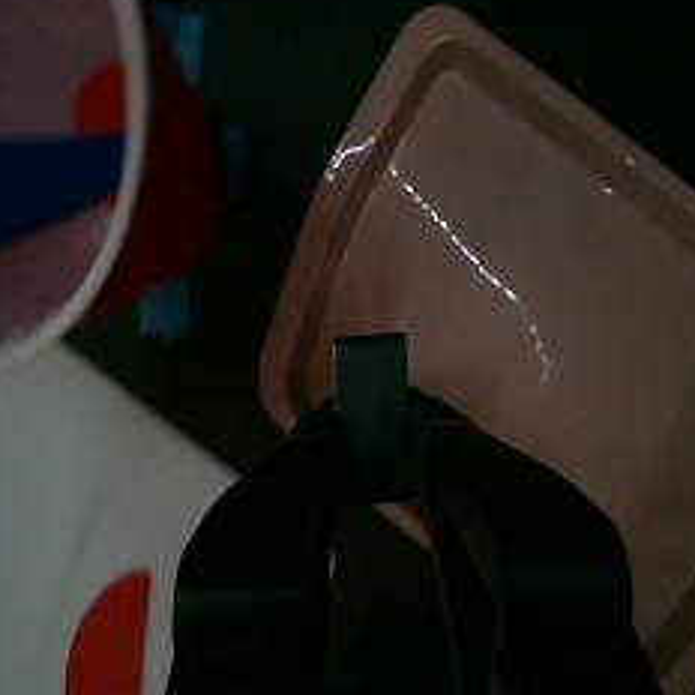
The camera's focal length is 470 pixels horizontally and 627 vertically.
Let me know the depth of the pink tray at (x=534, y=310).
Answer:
188 millimeters
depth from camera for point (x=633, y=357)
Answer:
184 millimeters
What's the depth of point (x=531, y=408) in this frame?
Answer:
191 millimeters
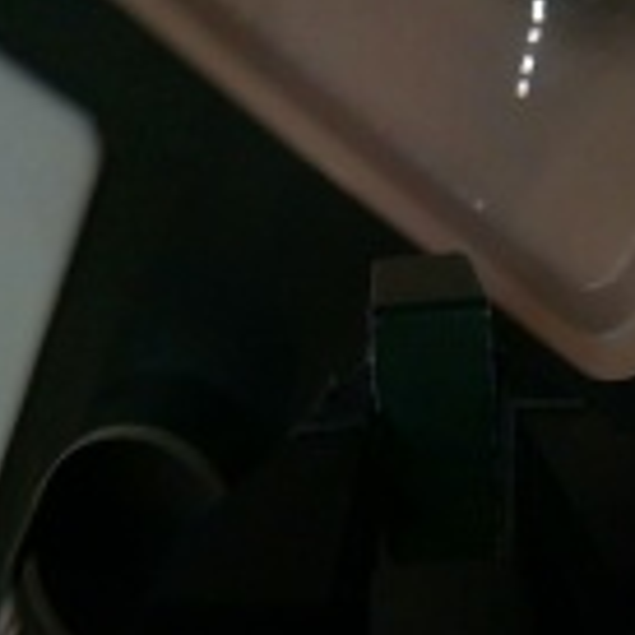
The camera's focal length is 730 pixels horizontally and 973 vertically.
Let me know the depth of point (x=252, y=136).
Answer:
192 millimeters
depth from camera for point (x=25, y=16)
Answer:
190 millimeters
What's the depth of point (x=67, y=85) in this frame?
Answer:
193 millimeters
